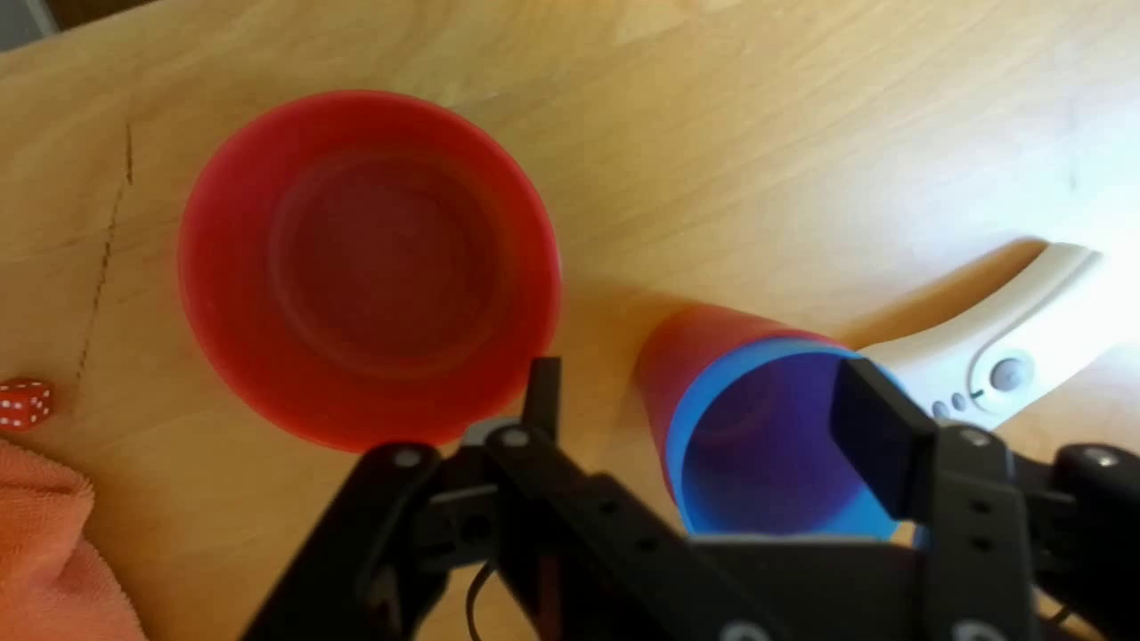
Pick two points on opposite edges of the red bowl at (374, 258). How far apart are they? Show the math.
Real span: about 11.8 cm
Edge pixels: (181, 289), (557, 251)
Span in pixels = sqrt((557 - 181)^2 + (289 - 251)^2) = 378 px
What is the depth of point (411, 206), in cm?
25.3
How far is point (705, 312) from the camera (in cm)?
27.0
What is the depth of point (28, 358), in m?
0.255
